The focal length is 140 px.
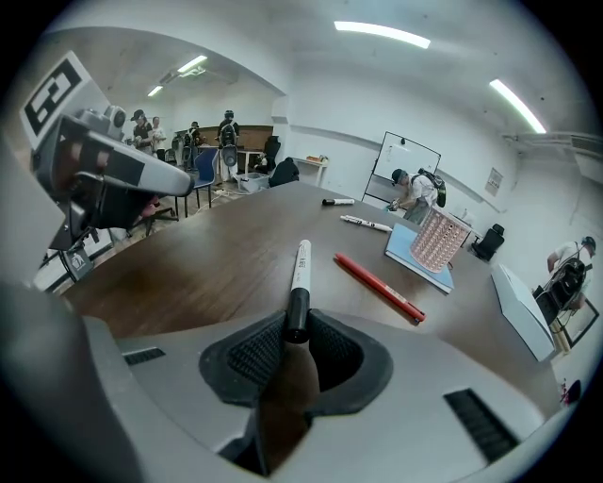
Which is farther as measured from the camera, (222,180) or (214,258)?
(222,180)

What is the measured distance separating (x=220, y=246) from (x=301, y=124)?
374.7 centimetres

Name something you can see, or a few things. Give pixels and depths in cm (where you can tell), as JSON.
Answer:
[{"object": "whiteboard", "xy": [406, 161], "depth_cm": 221.8}, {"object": "pale paper sheet", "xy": [495, 178]}]

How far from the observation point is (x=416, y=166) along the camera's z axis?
2.158m

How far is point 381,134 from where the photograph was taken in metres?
2.295

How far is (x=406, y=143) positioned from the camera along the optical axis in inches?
81.42

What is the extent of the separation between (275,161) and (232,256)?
3.724 m

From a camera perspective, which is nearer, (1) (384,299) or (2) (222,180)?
(1) (384,299)

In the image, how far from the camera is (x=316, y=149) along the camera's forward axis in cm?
303.2

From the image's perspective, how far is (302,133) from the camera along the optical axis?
2.950 m

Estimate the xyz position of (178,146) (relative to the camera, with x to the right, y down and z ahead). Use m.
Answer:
(-4.565, -3.501, 3.852)

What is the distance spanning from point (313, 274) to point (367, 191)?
10.968 feet

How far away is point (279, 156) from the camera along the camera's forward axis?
10.604 ft

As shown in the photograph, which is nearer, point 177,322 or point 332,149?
point 177,322

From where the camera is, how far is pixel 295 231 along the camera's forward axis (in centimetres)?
24.9

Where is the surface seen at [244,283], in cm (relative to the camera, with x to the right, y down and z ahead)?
(-5.9, 4.8, 14.4)

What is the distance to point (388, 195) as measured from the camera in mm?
2766

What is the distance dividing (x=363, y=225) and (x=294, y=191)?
0.251 metres
